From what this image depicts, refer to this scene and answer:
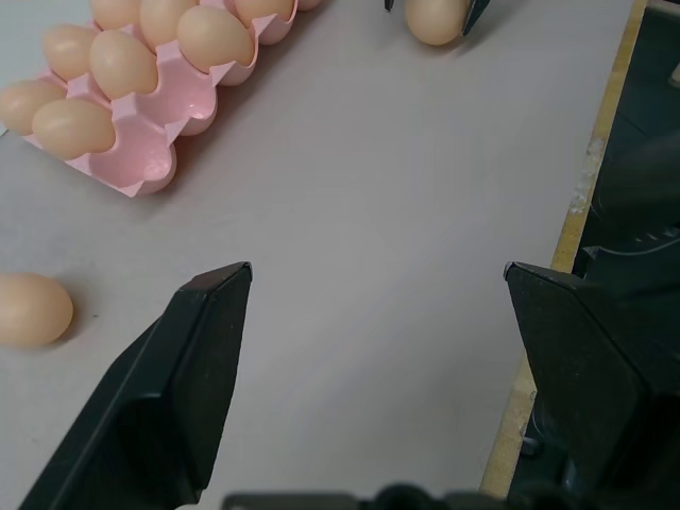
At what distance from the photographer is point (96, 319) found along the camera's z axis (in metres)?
0.226

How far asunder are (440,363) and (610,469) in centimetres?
11.8

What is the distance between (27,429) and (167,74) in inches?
8.29

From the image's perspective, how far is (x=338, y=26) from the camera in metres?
0.291

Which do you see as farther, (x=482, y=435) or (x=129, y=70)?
(x=129, y=70)

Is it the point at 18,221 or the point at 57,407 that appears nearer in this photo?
the point at 57,407

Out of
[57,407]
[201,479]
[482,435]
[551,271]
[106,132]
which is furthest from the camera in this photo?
[106,132]

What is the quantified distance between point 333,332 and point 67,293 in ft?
0.488

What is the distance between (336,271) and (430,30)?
0.160 metres

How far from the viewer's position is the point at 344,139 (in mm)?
249

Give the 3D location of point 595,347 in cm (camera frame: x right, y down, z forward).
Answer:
(4.3, 1.5, 7.0)

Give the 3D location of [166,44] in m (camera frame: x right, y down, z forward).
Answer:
(-0.108, -0.133, 0.257)

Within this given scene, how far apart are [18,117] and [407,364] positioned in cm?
26.8

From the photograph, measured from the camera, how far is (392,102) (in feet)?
0.833

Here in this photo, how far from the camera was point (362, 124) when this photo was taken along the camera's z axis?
251 mm

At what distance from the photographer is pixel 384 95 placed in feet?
0.845

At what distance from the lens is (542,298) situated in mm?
88

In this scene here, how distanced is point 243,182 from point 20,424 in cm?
17.0

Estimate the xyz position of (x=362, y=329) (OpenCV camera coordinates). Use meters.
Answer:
(0.010, 0.034, 0.196)

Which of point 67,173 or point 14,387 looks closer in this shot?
point 14,387

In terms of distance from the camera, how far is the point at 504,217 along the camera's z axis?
21.1cm

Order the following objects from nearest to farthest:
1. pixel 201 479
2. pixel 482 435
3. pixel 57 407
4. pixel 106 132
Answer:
pixel 201 479 → pixel 482 435 → pixel 57 407 → pixel 106 132

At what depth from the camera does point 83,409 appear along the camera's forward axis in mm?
61
